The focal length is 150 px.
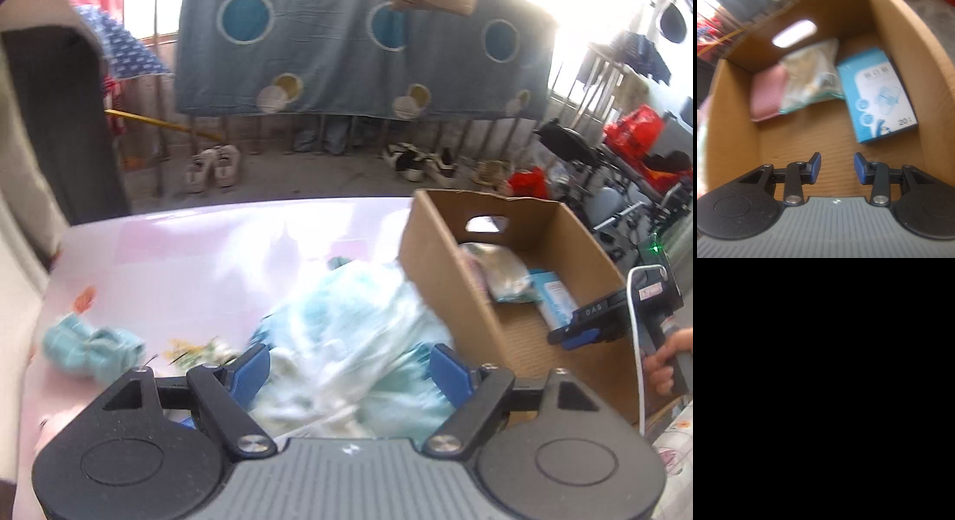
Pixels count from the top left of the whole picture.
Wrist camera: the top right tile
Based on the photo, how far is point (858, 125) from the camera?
0.563 ft

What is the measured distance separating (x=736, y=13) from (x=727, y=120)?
1256mm

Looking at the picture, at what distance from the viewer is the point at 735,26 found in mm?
969

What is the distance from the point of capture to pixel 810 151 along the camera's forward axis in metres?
0.22

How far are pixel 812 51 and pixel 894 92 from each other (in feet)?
0.50

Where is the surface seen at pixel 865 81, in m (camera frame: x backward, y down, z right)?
(-0.179, -0.061, 0.050)

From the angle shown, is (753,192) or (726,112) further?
(726,112)

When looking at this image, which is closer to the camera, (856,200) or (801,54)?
(856,200)

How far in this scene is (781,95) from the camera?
0.24 meters

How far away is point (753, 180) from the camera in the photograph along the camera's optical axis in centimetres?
7.8

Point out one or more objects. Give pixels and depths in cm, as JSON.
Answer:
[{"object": "brown cardboard box", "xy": [953, 83], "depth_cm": 6.1}]

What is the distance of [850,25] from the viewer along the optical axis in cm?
20.0

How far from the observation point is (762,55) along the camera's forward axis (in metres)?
0.24

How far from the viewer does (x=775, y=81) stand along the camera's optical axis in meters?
0.25

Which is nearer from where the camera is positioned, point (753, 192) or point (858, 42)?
point (753, 192)

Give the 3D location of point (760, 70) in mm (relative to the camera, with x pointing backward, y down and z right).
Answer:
(-270, -119, -137)

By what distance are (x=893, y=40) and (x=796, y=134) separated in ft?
0.64

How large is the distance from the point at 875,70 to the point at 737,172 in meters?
0.25
